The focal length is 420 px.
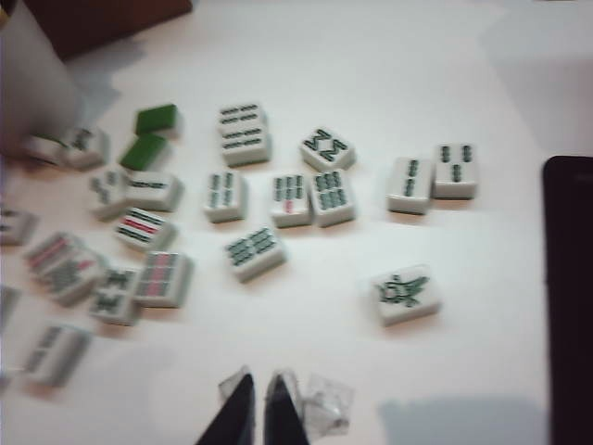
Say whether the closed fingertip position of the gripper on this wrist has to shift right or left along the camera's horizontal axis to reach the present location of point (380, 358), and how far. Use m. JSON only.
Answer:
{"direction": "right", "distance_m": 0.064}

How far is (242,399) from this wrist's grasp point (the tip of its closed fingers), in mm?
10

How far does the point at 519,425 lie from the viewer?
0.267 meters

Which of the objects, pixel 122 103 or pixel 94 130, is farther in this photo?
pixel 122 103

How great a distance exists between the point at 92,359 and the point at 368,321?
0.734 feet

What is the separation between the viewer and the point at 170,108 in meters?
0.457

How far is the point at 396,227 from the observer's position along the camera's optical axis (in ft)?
1.162

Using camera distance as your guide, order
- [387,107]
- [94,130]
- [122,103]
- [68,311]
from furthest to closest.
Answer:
[122,103], [94,130], [387,107], [68,311]

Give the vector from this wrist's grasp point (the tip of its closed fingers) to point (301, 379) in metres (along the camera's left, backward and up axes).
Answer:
(-0.007, -0.210, -0.075)

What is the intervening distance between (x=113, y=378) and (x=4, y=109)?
30.2cm

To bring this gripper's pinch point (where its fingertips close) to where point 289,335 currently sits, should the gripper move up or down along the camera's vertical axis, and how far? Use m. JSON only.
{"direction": "down", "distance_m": 0.048}

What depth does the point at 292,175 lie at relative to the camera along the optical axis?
377 mm

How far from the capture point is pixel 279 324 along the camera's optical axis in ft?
1.080

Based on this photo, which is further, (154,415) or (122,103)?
(122,103)

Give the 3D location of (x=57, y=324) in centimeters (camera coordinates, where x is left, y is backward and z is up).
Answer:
(19.8, -33.9, -8.1)

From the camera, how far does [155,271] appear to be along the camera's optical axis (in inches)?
13.80

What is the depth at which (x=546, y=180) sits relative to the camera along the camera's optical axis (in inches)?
13.69

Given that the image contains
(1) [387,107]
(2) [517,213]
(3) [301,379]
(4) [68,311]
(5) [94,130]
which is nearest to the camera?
(3) [301,379]

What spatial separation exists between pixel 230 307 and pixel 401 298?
0.138 metres

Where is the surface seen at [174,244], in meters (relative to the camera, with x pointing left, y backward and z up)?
(0.119, -0.386, -0.019)

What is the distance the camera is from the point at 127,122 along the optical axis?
19.37 inches

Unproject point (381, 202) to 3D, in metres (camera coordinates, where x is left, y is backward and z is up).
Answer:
(-0.068, -0.369, 0.019)

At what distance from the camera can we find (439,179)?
1.131 feet

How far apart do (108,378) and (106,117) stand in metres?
0.314

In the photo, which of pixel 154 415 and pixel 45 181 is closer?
pixel 154 415

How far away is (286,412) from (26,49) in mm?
487

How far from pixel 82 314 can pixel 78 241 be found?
71 mm
